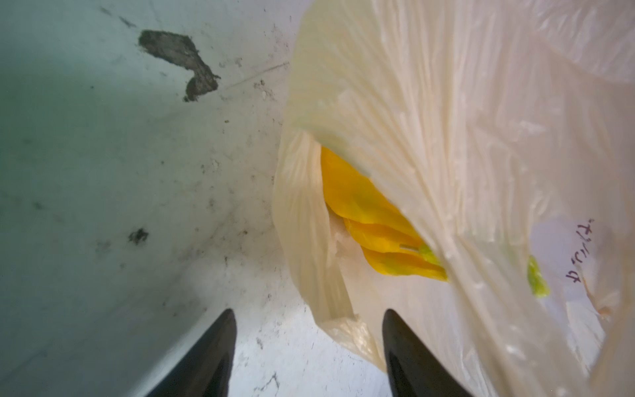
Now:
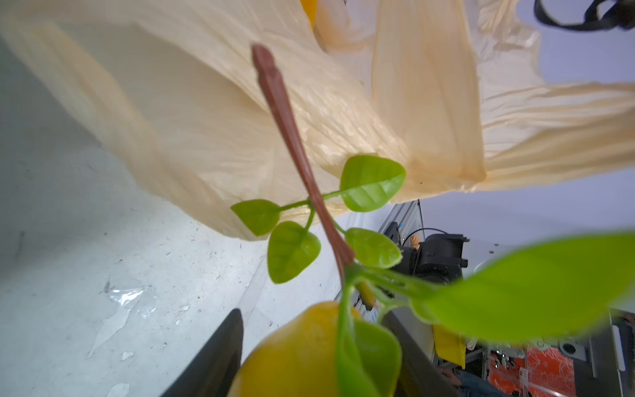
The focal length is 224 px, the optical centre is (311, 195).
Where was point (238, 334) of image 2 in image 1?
on the gripper
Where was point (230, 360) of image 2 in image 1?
on the gripper
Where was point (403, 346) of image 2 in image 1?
on the gripper
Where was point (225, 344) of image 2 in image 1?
on the gripper
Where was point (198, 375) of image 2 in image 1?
on the gripper
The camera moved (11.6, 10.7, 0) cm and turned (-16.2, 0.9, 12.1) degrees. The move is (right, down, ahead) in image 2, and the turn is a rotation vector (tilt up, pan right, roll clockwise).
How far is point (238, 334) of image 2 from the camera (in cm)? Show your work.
Same point in image 1: it moves with the camera, so can't triangulate
Depth: about 7.8 cm
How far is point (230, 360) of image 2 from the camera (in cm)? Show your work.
Same point in image 1: it moves with the camera, so can't triangulate
Depth: about 6.7 cm
